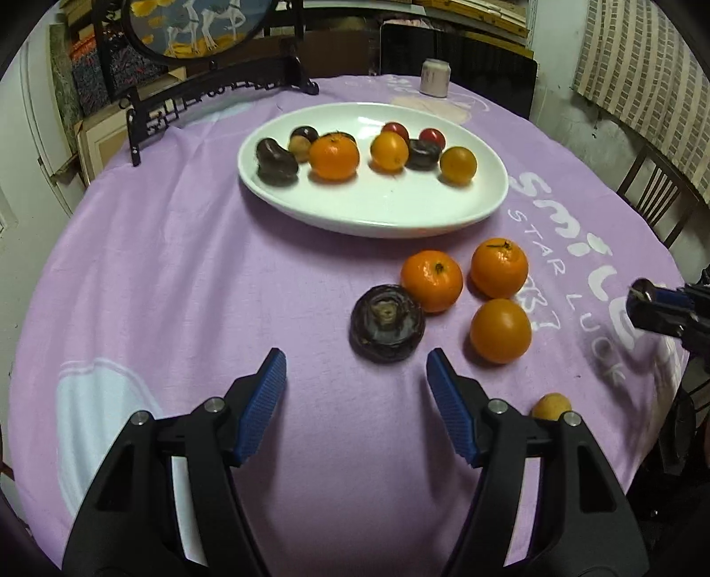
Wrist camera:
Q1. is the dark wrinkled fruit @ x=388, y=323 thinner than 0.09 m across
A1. yes

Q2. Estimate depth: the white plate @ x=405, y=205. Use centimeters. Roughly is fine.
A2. approximately 21 cm

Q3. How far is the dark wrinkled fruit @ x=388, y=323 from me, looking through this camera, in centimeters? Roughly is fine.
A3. approximately 13 cm

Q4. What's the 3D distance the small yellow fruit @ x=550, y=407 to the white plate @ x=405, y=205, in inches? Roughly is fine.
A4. approximately 7 in

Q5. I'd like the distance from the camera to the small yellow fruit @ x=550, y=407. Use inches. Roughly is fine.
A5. approximately 4 in

